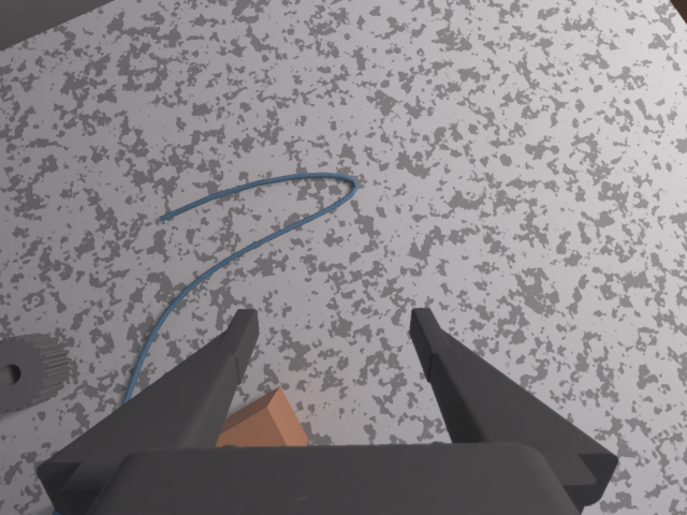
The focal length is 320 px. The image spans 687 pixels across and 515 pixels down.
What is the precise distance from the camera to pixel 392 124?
283 millimetres

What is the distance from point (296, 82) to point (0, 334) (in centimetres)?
32.8

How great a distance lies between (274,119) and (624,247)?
327 mm

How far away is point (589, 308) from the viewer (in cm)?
26.8

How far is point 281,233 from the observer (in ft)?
0.88

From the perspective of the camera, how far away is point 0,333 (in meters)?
0.26

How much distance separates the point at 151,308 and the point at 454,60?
34.6 cm

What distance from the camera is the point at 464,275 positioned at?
0.883ft

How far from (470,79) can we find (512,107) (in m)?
0.05

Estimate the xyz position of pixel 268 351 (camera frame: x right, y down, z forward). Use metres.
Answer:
(-0.062, 0.078, 0.260)

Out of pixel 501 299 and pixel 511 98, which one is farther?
pixel 511 98

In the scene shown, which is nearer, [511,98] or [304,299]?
[304,299]

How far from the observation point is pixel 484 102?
287 mm

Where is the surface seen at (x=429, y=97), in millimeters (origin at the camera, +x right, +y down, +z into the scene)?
(79, -146, 287)

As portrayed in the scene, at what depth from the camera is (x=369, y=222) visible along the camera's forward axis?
0.27 m

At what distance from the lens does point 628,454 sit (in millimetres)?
255
